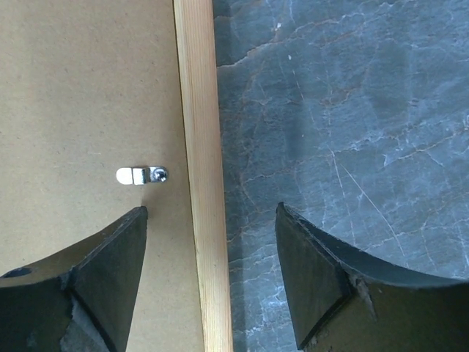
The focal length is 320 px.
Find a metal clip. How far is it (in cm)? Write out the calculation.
Location: (143, 177)
Edges: (116, 176), (167, 175)
Apparent span = √((167 − 116)² + (176 − 175)²) = 51 px
Physical span ≈ 2.5 cm
Depth = focal length × physical span / apparent span = 320 × 2.5 / 51 = 15.7 cm
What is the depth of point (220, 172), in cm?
15.1
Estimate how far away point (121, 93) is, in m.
0.148
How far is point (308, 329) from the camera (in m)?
0.098
